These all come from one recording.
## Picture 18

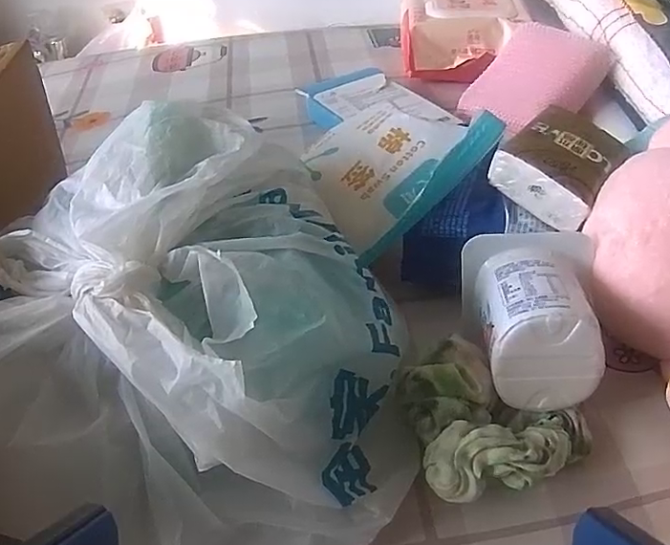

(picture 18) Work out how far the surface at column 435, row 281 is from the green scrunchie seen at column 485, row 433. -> about 0.120 meters
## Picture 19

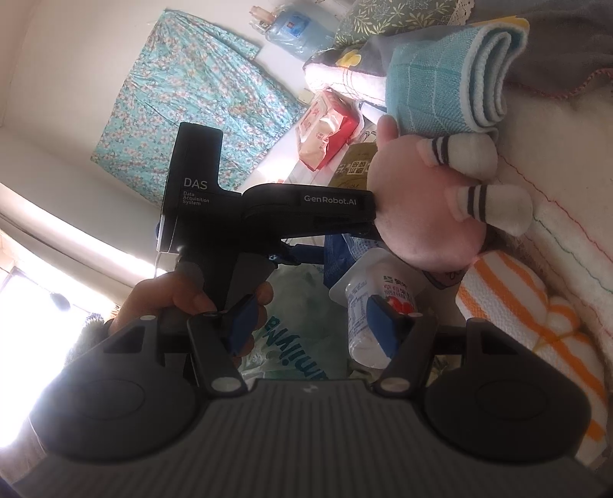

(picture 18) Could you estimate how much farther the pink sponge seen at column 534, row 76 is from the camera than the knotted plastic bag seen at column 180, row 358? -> about 0.258 meters
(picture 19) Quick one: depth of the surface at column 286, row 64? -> about 1.610 meters
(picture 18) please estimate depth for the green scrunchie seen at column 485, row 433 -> about 0.262 meters
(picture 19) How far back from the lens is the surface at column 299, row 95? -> about 1.753 meters
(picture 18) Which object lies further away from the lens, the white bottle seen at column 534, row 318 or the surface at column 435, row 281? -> the surface at column 435, row 281
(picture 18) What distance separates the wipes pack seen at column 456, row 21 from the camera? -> about 0.569 meters
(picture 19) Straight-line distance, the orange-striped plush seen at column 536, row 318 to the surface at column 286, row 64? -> about 1.895 meters
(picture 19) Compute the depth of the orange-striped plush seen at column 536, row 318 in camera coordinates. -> about 0.098 meters
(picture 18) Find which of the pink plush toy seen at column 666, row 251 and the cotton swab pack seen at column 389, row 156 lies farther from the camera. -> the cotton swab pack
